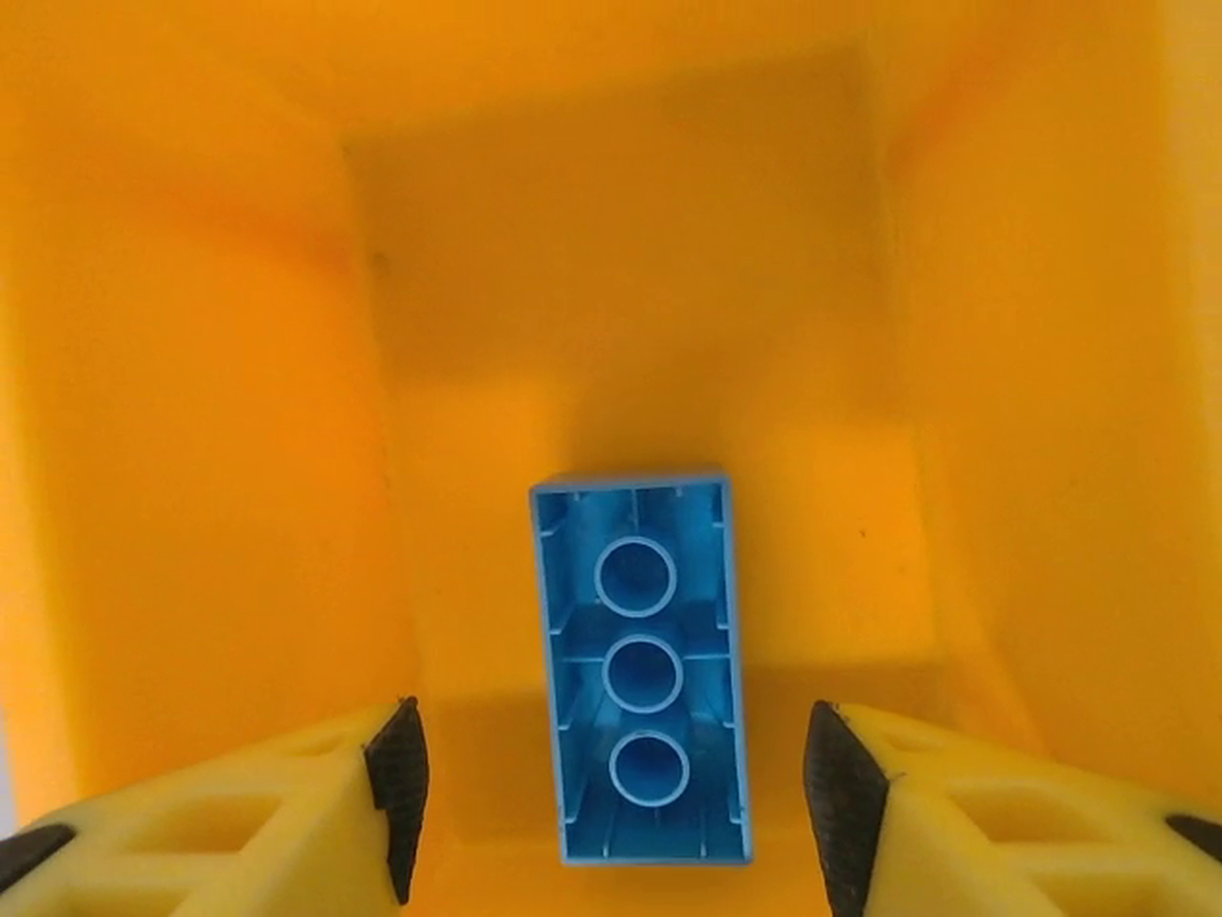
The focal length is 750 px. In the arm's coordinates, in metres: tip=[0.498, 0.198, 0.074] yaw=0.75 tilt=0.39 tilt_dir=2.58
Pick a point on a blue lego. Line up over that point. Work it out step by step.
Blue lego: pixel (638, 660)
Going straight down, the gripper lands at: (630, 667)
Gap right in the image ≈ 0.001 m
Gap up in the image ≈ -0.001 m
Image right, in the arm's axes = (cos(yaw), sin(yaw)) = (cos(0.75), sin(0.75)) = (0.732, 0.682)
Image up, in the arm's axes = (-sin(yaw), cos(yaw)) = (-0.682, 0.732)
Move = gap right * image right + gap up * image up = 0.001 * (0.732, 0.682) + (-0.001) * (-0.682, 0.732) = (0.001, 0.000) m
Goal = tip + move = (0.498, 0.198) + (0.001, 0.000) = (0.499, 0.198) m
Length of the move = sqrt(0.001^2 + 0.000^2) = 0.001 m
Lined up already (within 0.02 m)? 0.001 < 0.02, so yes
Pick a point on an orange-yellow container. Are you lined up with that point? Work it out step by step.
Orange-yellow container: pixel (210, 438)
Going straight down, the gripper lands at: (630, 667)
Gap right in the image ≈ -0.061 m
Gap up in the image ≈ 0.037 m
Image right, in the arm's axes = (cos(yaw), sin(yaw)) = (cos(0.75), sin(0.75)) = (0.732, 0.682)
Image up, in the arm's axes = (-sin(yaw), cos(yaw)) = (-0.682, 0.732)
Move = gap right * image right + gap up * image up = -0.061 * (0.732, 0.682) + 0.037 * (-0.682, 0.732) = (-0.070, -0.015) m
Goal = tip + move = (0.498, 0.198) + (-0.070, -0.015) = (0.428, 0.183) m
Length of the move = sqrt((-0.070)^2 + (-0.015)^2) = 0.072 m
Lined up (within 0.02 m)? 0.072 >= 0.02, so no
